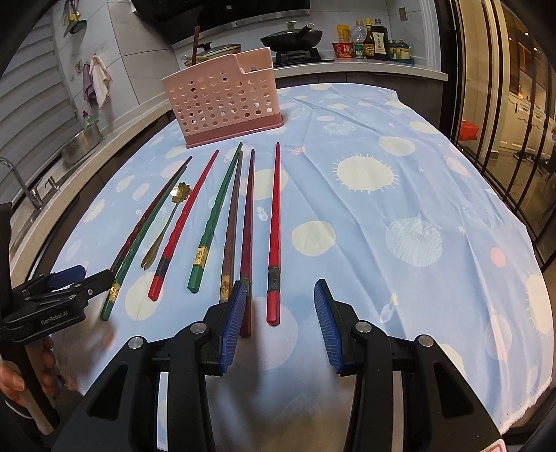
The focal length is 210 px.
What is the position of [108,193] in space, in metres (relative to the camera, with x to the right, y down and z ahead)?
(-0.338, -0.080, 0.321)

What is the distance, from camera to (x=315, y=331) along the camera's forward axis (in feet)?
0.375

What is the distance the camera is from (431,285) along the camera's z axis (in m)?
0.113

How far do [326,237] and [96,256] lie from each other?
0.903 ft

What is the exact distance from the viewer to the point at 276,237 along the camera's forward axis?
0.541ft

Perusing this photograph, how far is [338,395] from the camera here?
86 millimetres

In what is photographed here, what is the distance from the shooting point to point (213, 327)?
0.080 metres

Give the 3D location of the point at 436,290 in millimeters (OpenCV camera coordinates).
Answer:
(103, 37, 110)

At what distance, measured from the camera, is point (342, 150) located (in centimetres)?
23.9

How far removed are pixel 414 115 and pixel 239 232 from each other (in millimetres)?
390

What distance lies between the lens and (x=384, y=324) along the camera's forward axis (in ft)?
0.350

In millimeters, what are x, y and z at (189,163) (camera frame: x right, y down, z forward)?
(-137, -107, 297)

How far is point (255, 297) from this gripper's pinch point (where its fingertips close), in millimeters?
19

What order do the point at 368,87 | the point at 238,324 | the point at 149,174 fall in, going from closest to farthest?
the point at 238,324, the point at 149,174, the point at 368,87

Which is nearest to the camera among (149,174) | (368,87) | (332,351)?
(332,351)

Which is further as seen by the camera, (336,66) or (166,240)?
(336,66)

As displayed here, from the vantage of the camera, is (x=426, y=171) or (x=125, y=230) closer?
(x=426, y=171)

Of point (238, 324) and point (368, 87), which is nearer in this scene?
point (238, 324)

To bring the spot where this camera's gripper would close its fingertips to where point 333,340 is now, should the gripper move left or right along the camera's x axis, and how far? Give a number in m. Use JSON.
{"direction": "right", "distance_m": 0.021}

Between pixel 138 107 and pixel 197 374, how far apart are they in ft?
3.719

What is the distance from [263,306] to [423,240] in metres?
0.126

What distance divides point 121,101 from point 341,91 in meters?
1.005

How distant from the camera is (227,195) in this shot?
0.219 meters

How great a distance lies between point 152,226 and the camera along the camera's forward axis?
21.2 centimetres

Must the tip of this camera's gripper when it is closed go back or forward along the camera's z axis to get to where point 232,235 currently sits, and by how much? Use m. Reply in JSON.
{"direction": "forward", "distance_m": 0.046}

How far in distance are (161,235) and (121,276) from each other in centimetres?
6.1

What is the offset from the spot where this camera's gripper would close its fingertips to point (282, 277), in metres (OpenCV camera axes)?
(0.001, -0.007, 0.014)
